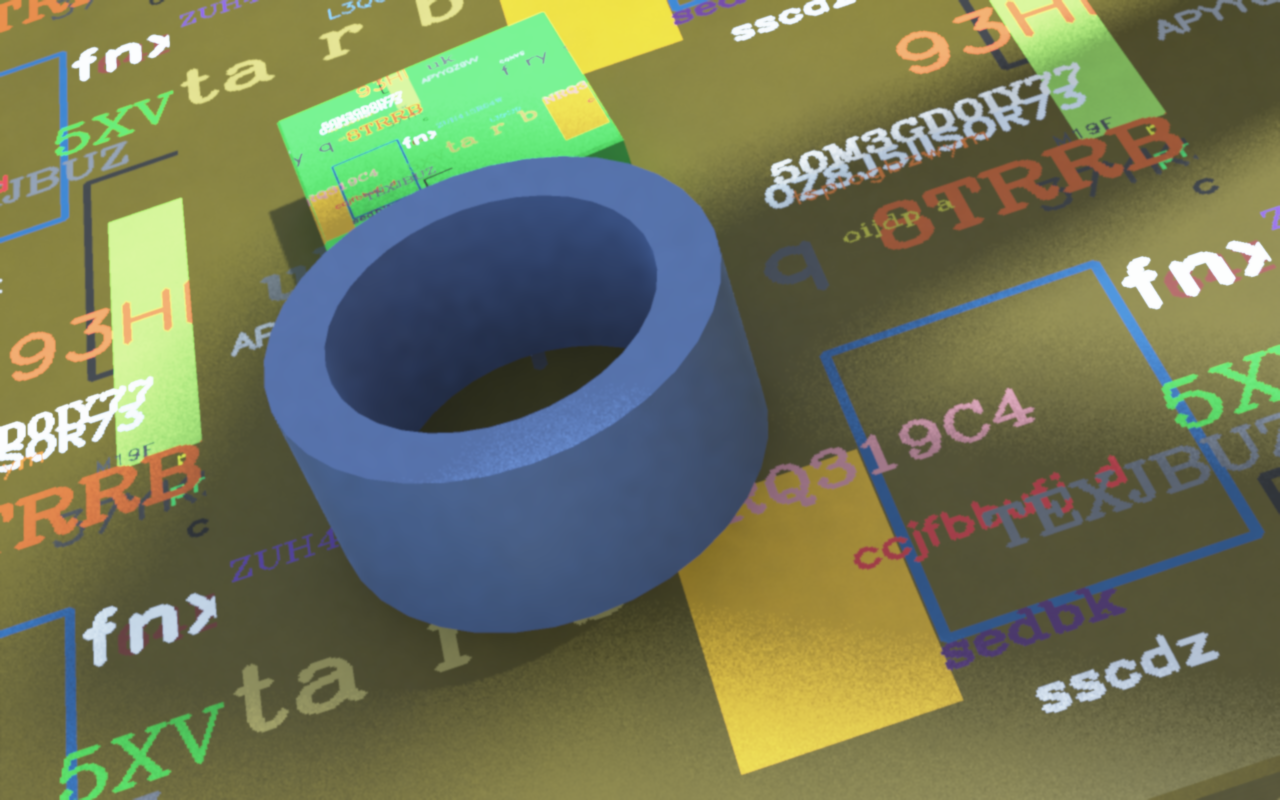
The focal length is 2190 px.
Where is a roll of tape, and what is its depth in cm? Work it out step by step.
Location: (558, 471)
Opposite edges: (298, 463), (743, 329)
Size in the image = sqrt((743 - 298)^2 + (463 - 329)^2) = 465 px
Real size: about 10.0 cm
Distance = focal length * real size / size in the image = 2190 * 10.0 / 465 = 47.1 cm
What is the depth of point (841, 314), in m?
0.52
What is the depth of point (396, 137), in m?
0.57
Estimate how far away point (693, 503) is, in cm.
46.8
